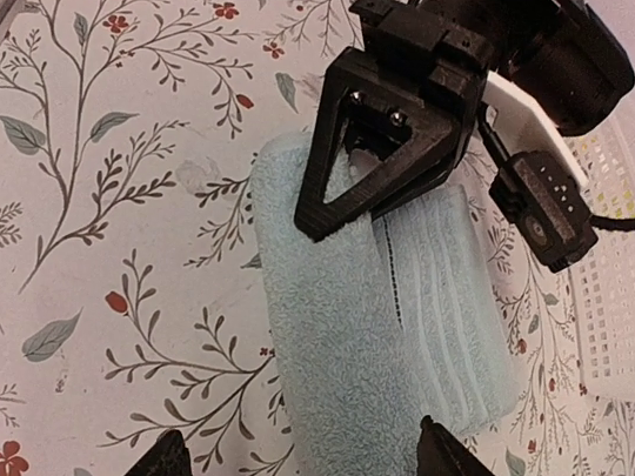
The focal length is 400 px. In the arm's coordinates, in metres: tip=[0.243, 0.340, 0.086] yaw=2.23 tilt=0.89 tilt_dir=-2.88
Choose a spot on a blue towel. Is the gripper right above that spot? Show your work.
Blue towel: pixel (387, 333)
Going straight down, the gripper lands at: (226, 423)
Gap right in the image ≈ 0.052 m
Gap up in the image ≈ 0.037 m
Image right, in the arm's axes = (cos(yaw), sin(yaw)) = (cos(2.23), sin(2.23)) = (-0.612, 0.790)
Image up, in the arm's axes = (-sin(yaw), cos(yaw)) = (-0.790, -0.612)
Move = gap right × image right + gap up × image up = 0.052 × (-0.612, 0.790) + 0.037 × (-0.790, -0.612) = (-0.061, 0.018) m
New position = tip + move = (0.243, 0.340) + (-0.061, 0.018) = (0.182, 0.358) m
Length of the move = √((-0.061)² + 0.018²) = 0.064 m
Lined up (within 0.02 m)? 0.064 ≥ 0.02, so no
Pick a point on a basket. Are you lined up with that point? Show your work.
Basket: pixel (622, 281)
Going straight down, the gripper lands at: (226, 423)
Gap right in the image ≈ 0.302 m
Gap up in the image ≈ 0.071 m
Image right, in the arm's axes = (cos(yaw), sin(yaw)) = (cos(2.23), sin(2.23)) = (-0.612, 0.790)
Image up, in the arm's axes = (-sin(yaw), cos(yaw)) = (-0.790, -0.612)
Move = gap right × image right + gap up × image up = 0.302 × (-0.612, 0.790) + 0.071 × (-0.790, -0.612) = (-0.241, 0.195) m
New position = tip + move = (0.243, 0.340) + (-0.241, 0.195) = (0.002, 0.535) m
Length of the move = √((-0.241)² + 0.195²) = 0.310 m
Lined up (within 0.02 m)? 0.310 ≥ 0.02, so no
